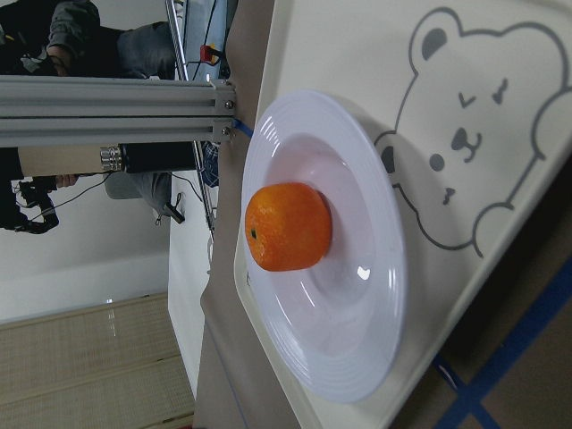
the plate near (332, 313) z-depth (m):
0.34
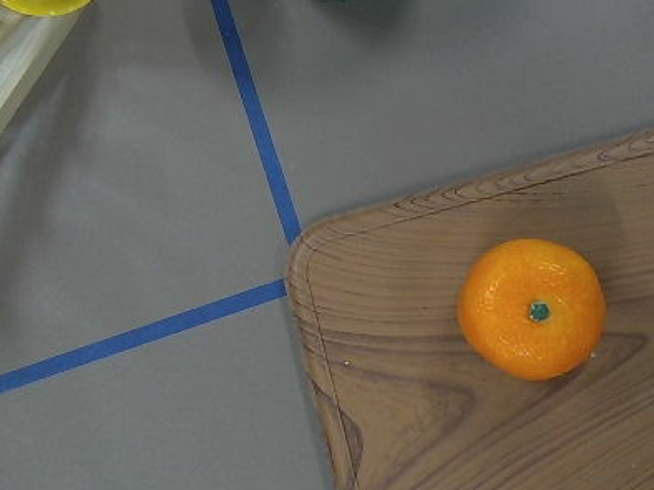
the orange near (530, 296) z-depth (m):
0.36
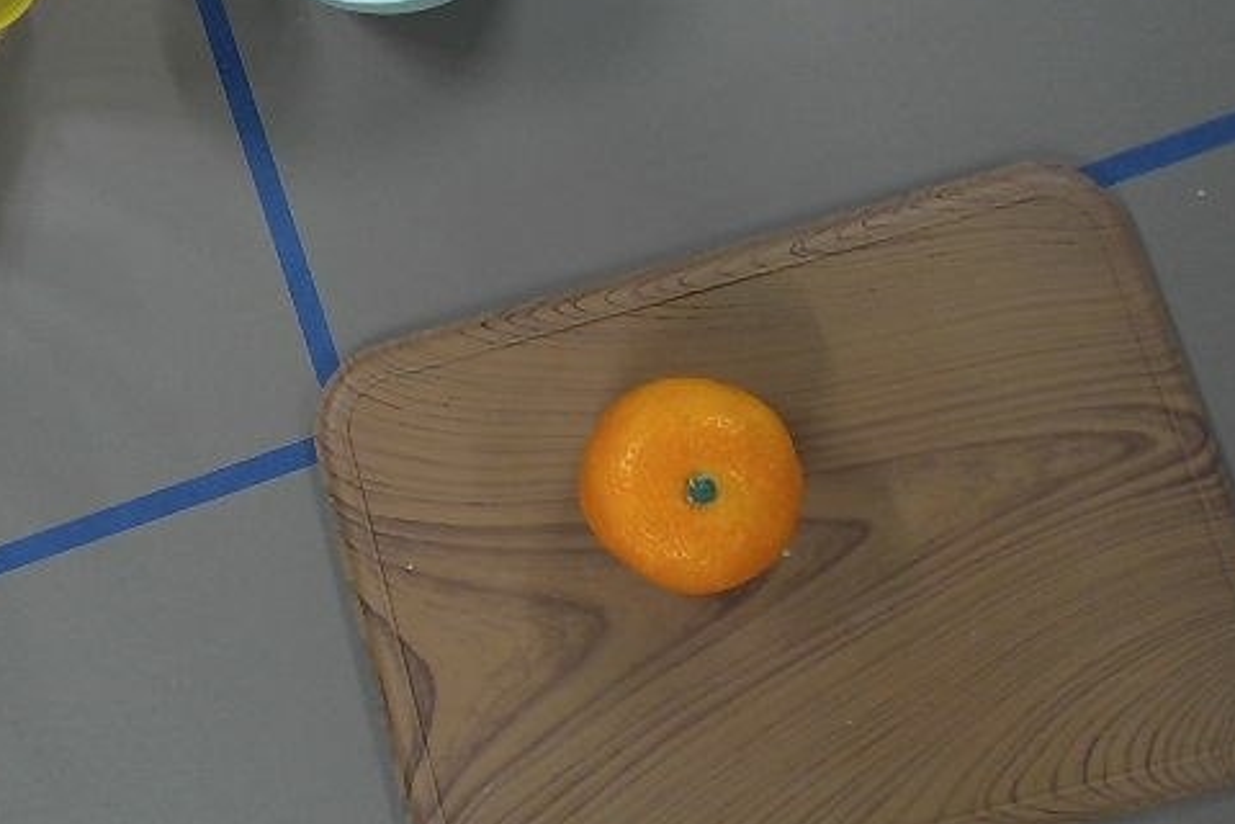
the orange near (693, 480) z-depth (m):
0.37
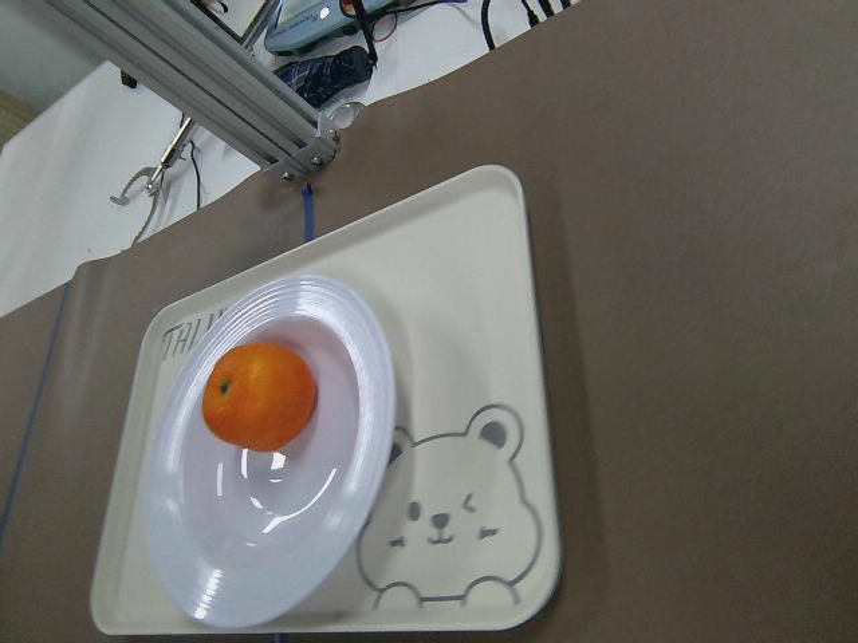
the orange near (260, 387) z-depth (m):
0.39
